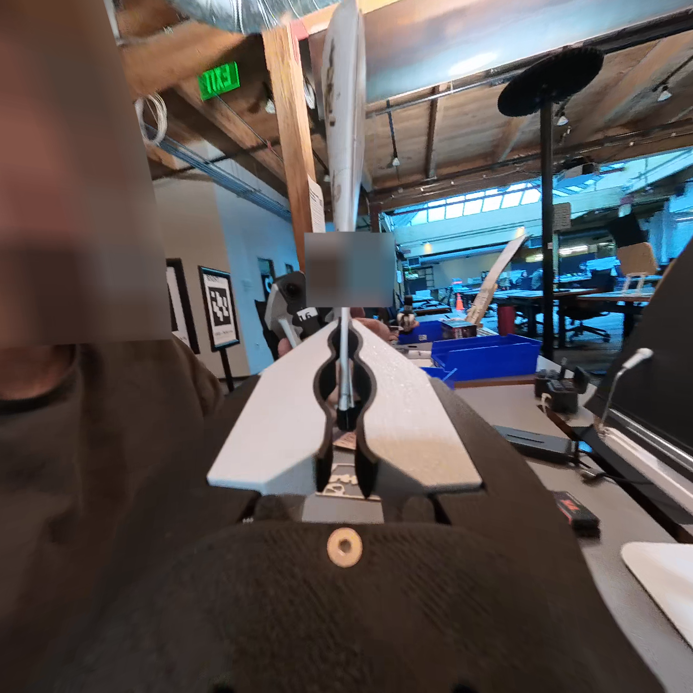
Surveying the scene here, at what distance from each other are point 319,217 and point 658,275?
2.662m

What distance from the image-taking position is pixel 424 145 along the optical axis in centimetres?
495.4

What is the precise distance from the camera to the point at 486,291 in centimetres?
134.7

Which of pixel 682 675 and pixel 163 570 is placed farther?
pixel 682 675

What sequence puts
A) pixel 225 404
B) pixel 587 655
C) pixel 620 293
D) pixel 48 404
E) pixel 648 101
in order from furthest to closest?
pixel 648 101 > pixel 620 293 > pixel 48 404 > pixel 225 404 > pixel 587 655

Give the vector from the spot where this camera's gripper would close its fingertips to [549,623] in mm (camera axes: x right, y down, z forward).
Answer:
(29, 54, -111)

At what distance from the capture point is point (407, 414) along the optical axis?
0.265 ft

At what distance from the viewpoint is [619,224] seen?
2.162 metres

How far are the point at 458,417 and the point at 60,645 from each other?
1.285ft

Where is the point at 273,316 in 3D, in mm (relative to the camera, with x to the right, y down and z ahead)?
(-59, -25, 235)

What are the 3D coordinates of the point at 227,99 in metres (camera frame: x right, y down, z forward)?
(-1.364, -2.842, 3.345)

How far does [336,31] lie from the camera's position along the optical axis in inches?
4.54

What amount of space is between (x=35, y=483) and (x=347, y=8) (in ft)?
1.339

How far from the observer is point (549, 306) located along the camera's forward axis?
151.5 centimetres

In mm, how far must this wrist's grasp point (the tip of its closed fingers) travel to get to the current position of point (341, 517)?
375

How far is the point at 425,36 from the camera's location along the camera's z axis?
1.876 metres

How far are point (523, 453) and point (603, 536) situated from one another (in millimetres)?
175

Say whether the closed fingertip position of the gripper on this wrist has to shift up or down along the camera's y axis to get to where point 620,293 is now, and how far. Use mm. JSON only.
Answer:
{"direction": "up", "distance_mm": 420}

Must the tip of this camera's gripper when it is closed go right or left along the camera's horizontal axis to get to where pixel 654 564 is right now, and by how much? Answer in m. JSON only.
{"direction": "right", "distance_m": 0.312}

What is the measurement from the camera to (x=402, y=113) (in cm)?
404.1

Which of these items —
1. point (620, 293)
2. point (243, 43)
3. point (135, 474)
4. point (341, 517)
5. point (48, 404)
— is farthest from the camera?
point (620, 293)

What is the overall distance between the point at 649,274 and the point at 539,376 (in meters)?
2.195

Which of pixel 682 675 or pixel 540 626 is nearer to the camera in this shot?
pixel 540 626

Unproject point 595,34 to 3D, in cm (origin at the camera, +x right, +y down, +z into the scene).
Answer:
(151.2, -189.5, 176.4)

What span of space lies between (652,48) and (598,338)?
136.29 inches

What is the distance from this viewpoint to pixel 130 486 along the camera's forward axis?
333 mm

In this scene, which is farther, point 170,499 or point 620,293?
point 620,293
